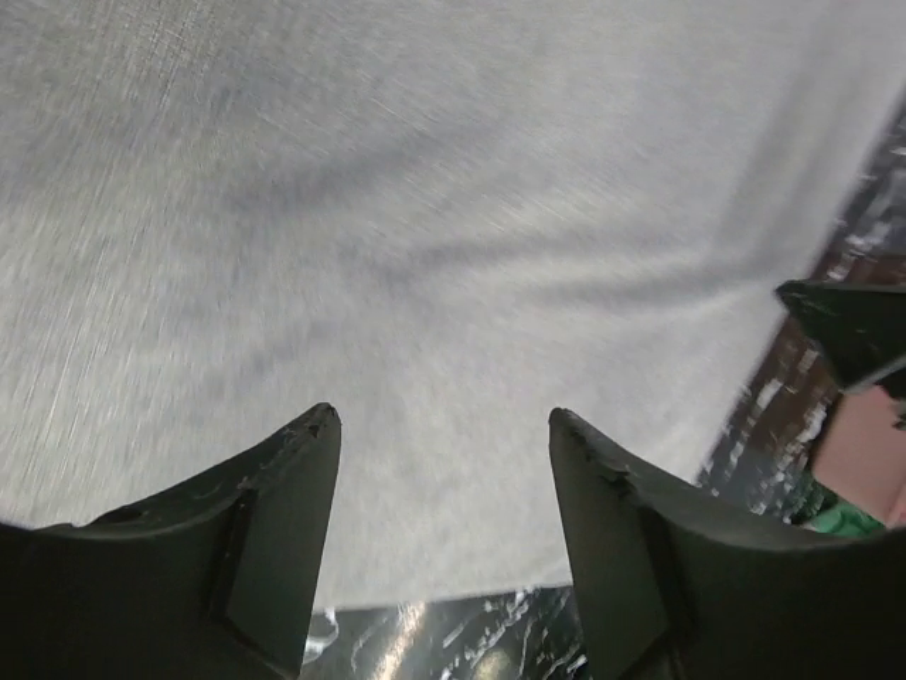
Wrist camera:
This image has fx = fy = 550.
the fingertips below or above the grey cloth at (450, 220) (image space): Below.
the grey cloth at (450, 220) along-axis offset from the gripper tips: 116 mm.
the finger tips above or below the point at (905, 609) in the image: Above.
